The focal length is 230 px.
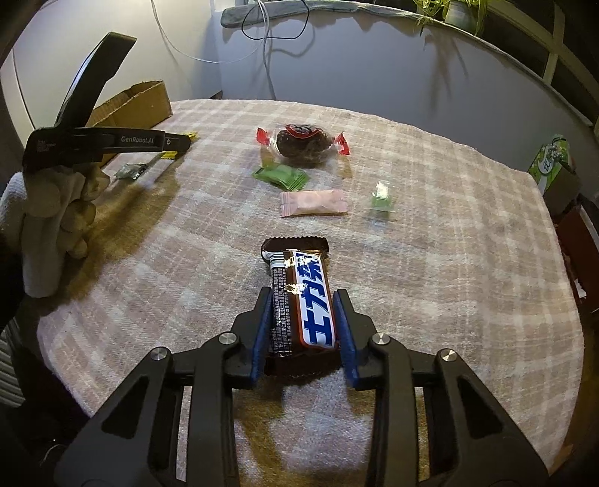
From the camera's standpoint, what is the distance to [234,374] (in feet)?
0.207

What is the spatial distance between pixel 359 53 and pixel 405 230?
592 millimetres

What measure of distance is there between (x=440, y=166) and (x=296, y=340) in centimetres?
22.4

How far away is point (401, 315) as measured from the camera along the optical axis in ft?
0.395

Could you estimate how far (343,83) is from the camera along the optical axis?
1.837 ft

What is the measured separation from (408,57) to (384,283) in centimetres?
63.2

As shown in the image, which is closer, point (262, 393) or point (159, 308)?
point (262, 393)

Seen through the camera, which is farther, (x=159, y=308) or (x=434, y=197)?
(x=434, y=197)

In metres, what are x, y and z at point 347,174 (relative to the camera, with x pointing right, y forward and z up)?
(0.040, 0.194, 0.054)

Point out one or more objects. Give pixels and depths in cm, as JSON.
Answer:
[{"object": "chocolate bar", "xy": [301, 300], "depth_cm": 10.8}, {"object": "small green candy", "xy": [382, 197], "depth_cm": 16.0}, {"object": "green packet", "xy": [281, 176], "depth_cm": 18.4}, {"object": "pink packet", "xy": [315, 202], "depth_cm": 16.8}, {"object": "red-ended dark snack", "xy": [301, 144], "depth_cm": 18.5}]

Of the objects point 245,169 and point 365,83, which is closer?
point 245,169

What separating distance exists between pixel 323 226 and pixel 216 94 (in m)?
0.790

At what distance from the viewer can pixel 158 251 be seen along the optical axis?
14.6 cm

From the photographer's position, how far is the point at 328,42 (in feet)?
1.541

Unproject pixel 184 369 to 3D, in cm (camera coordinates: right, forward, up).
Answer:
(-4.1, 6.3, -4.7)

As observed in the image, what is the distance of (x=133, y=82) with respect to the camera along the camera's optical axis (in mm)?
352

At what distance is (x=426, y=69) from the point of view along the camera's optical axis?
43.3 cm

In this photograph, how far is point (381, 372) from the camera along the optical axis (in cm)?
6.4
